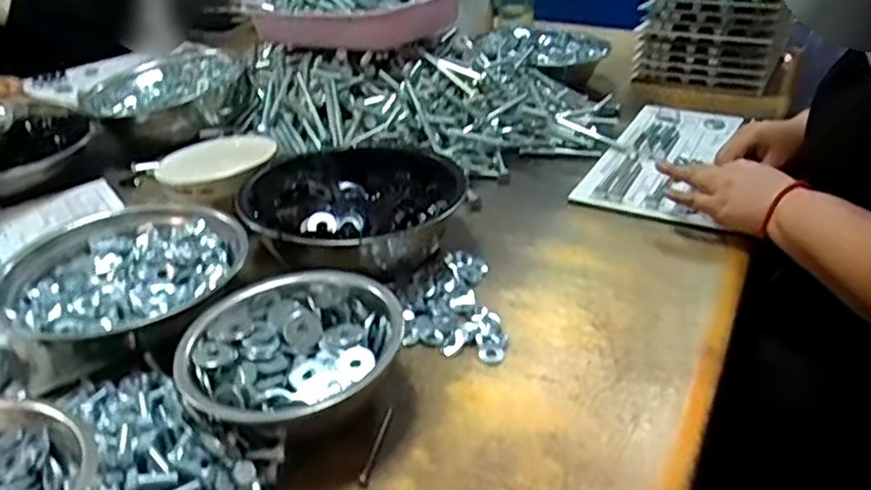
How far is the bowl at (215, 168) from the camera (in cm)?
82.2
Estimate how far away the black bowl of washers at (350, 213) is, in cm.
75.7
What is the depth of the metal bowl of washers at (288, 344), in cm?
55.4
